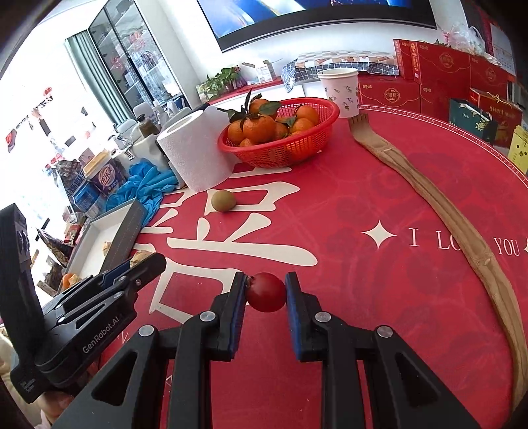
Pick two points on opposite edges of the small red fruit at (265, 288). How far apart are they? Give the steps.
Physical size ≈ 2.3 cm
Edge pixels: (265, 272), (265, 313)
Size in pixels = 313 - 272 = 41 px
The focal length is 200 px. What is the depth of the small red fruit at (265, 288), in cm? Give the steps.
Depth = focal length × physical size / size in pixels = 200 × 2.3 / 41 = 11.2 cm
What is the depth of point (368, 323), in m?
0.111
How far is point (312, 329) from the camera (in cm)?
7.3
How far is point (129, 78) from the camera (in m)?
1.511
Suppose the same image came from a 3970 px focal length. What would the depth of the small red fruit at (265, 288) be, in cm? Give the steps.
Depth = focal length × physical size / size in pixels = 3970 × 2.3 / 41 = 222.7 cm
